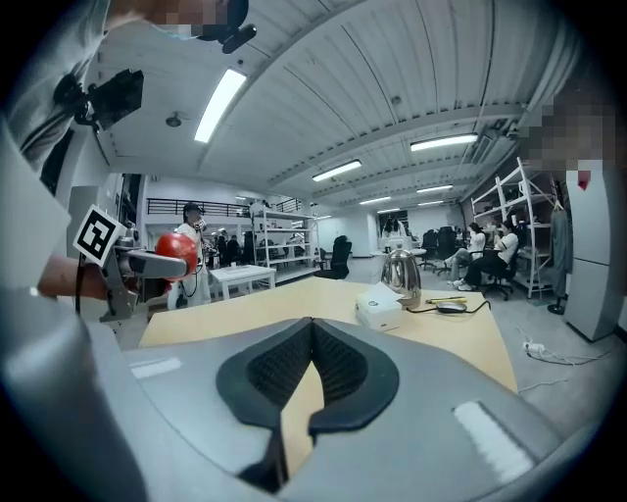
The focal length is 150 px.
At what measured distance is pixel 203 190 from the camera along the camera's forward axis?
624.9cm

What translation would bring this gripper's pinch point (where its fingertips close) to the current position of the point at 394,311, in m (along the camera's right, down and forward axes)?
(0.221, 0.123, 0.246)

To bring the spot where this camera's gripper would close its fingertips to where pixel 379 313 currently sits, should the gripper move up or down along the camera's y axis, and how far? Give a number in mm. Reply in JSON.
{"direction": "down", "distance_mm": 122}

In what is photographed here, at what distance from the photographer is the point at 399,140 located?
7.491 ft

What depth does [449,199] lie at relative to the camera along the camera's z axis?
387.5cm

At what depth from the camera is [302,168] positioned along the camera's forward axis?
10.370ft

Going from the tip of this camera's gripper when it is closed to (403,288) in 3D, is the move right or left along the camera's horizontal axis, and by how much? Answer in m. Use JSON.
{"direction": "right", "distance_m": 0.310}

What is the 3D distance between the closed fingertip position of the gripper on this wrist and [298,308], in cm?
51.9

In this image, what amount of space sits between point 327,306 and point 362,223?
4814mm

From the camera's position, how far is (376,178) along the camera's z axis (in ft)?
12.677

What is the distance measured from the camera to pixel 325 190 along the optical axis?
483.5 cm

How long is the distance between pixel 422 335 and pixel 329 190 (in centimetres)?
493.9

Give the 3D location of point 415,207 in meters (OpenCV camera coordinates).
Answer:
(3.568, -1.362, 4.557)

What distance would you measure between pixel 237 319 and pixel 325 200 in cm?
510.6

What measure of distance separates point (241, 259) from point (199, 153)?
9.579ft

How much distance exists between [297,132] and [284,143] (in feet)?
1.177

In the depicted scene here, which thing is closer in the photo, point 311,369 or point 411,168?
point 311,369

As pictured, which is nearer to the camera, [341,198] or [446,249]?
[446,249]

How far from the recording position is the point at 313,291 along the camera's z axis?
0.779 meters

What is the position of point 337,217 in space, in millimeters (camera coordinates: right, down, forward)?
(865, -1090, 5500)

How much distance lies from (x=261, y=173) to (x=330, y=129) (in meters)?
2.039

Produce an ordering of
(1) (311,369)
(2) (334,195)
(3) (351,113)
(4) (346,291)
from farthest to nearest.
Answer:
(2) (334,195)
(3) (351,113)
(4) (346,291)
(1) (311,369)

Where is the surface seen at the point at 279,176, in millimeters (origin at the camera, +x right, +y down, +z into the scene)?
(-912, -1807, 3627)

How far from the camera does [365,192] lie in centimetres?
484.4

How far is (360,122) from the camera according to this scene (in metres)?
1.897

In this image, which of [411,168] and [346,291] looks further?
[411,168]

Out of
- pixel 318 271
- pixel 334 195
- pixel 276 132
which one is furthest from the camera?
pixel 334 195
